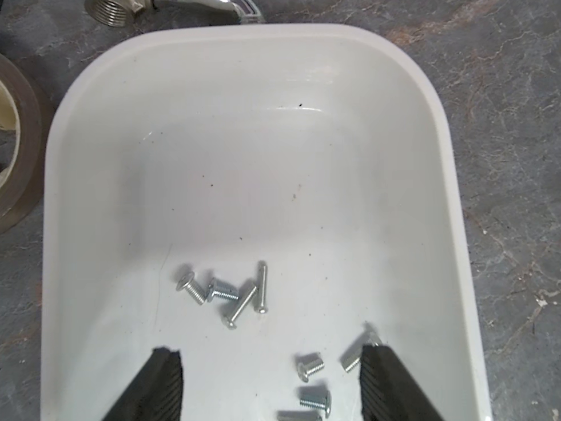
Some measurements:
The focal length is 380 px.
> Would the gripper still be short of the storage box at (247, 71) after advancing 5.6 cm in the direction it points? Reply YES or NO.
YES
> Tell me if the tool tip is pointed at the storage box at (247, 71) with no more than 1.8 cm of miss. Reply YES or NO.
NO
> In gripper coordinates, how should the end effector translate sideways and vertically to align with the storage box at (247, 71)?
left 0.9 cm, up 3.8 cm
